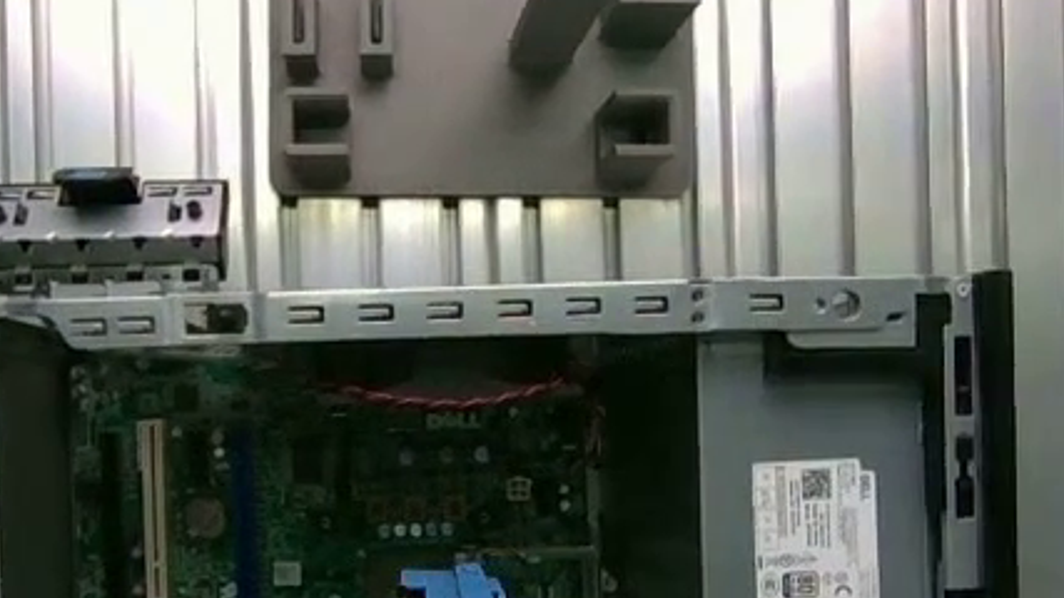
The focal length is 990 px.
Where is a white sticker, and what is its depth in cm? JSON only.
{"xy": [806, 556], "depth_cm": 33.2}
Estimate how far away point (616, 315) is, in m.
0.31
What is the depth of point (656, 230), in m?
0.49
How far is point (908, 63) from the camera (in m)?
0.49
